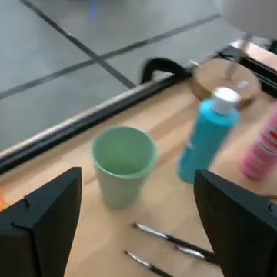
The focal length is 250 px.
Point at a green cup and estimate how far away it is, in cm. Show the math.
Location: (122, 163)
Opposite edges: (117, 126), (135, 199)
Apparent size = √((135 - 117)² + (199 - 126)²) = 75 px
Real size ≈ 10.5 cm
Depth = focal length · real size / apparent size = 250 · 10.5 / 75 = 35.0 cm
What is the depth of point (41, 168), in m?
0.412
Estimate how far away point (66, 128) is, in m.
0.454
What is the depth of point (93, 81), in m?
1.974
